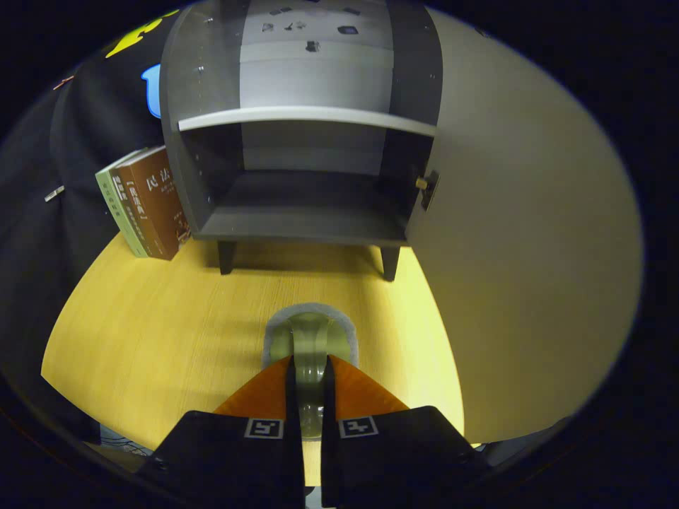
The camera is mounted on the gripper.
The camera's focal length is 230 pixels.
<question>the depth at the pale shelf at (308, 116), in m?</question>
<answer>0.219m.</answer>
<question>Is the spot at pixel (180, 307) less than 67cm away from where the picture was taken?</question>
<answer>Yes.</answer>
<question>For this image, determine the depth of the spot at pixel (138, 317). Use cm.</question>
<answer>30.1cm.</answer>
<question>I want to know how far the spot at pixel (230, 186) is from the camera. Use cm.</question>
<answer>44.3cm.</answer>
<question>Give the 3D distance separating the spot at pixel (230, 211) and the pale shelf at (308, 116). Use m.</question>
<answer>0.245m.</answer>
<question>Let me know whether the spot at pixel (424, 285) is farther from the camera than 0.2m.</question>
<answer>Yes.</answer>
